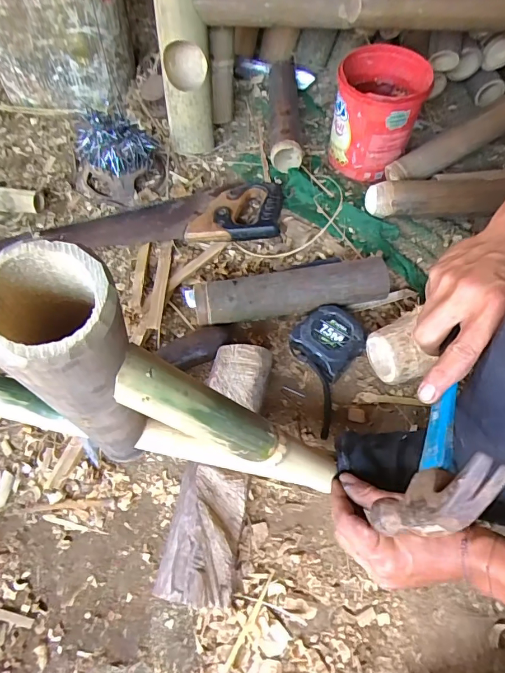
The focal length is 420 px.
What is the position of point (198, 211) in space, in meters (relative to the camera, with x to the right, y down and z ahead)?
(-0.087, -0.199, 0.680)

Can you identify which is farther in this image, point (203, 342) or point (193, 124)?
point (193, 124)

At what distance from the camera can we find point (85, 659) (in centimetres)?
40.1

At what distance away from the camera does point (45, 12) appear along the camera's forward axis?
25.83 inches

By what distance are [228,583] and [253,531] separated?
64 mm

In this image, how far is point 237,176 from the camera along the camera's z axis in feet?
2.44

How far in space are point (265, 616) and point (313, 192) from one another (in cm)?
58.1

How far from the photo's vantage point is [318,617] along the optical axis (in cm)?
42.1

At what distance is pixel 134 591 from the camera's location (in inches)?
17.02

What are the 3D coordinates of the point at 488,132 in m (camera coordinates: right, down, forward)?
(0.386, -0.334, 0.696)

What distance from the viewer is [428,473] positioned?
27.9 centimetres

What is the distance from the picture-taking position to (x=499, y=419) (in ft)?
1.10

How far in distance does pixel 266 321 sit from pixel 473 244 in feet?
0.98

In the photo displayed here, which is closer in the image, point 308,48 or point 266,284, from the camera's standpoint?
point 266,284

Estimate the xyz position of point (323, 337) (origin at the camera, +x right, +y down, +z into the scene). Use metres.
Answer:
(0.092, 0.002, 0.548)

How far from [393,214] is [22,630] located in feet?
2.29

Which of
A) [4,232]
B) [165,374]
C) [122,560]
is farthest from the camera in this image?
[4,232]

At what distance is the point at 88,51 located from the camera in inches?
28.52

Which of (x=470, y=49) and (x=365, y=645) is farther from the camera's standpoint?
(x=470, y=49)

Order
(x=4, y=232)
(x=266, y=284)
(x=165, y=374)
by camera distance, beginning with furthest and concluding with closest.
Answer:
(x=4, y=232)
(x=266, y=284)
(x=165, y=374)

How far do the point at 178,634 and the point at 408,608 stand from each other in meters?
0.23

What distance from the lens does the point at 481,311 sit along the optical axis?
31.0cm

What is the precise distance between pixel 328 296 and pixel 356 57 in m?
0.41
